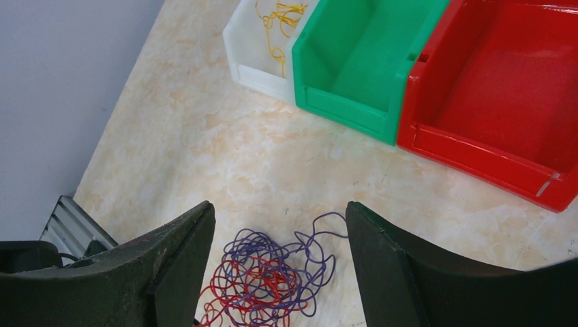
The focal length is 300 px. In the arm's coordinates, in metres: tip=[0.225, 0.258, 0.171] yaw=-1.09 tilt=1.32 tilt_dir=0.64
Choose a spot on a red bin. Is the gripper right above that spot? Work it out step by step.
Red bin: pixel (488, 122)
Going straight down, the gripper lands at: (372, 244)
Gap right in the picture ≈ 0.114 m
Gap up in the picture ≈ 0.093 m
Picture right, in the arm's axes = (cos(yaw), sin(yaw)) = (cos(-1.09), sin(-1.09)) = (0.462, -0.887)
Picture up, in the arm's axes = (-sin(yaw), cos(yaw)) = (0.887, 0.462)
Move = gap right × picture right + gap up × picture up = 0.114 × (0.462, -0.887) + 0.093 × (0.887, 0.462) = (0.135, -0.058) m
Goal = tip + move = (0.225, 0.258) + (0.135, -0.058) = (0.360, 0.200) m
Length of the move = √(0.135² + (-0.058)²) = 0.147 m
Lined up (within 0.02 m)? 0.147 ≥ 0.02, so no
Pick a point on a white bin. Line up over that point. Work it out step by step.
White bin: pixel (253, 71)
Going straight down, the gripper lands at: (372, 244)
Gap right in the picture ≈ -0.106 m
Gap up in the picture ≈ 0.208 m
Picture right, in the arm's axes = (cos(yaw), sin(yaw)) = (cos(-1.09), sin(-1.09)) = (0.462, -0.887)
Picture up, in the arm's axes = (-sin(yaw), cos(yaw)) = (0.887, 0.462)
Move = gap right × picture right + gap up × picture up = -0.106 × (0.462, -0.887) + 0.208 × (0.887, 0.462) = (0.136, 0.190) m
Goal = tip + move = (0.225, 0.258) + (0.136, 0.190) = (0.361, 0.448) m
Length of the move = √(0.136² + 0.190²) = 0.234 m
Lined up to begin with (within 0.02 m)? 0.234 ≥ 0.02, so no
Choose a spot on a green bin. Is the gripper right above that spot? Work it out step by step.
Green bin: pixel (362, 40)
Going straight down, the gripper lands at: (372, 244)
Gap right in the picture ≈ 0.019 m (measured in the arm's xy plane; from this camera angle, the point appears left of the landing spot)
Gap up in the picture ≈ 0.227 m
Picture right, in the arm's axes = (cos(yaw), sin(yaw)) = (cos(-1.09), sin(-1.09)) = (0.462, -0.887)
Picture up, in the arm's axes = (-sin(yaw), cos(yaw)) = (0.887, 0.462)
Move = gap right × picture right + gap up × picture up = 0.019 × (0.462, -0.887) + 0.227 × (0.887, 0.462) = (0.210, 0.088) m
Goal = tip + move = (0.225, 0.258) + (0.210, 0.088) = (0.435, 0.346) m
Length of the move = √(0.210² + 0.088²) = 0.228 m
Lined up (within 0.02 m)? 0.228 ≥ 0.02, so no
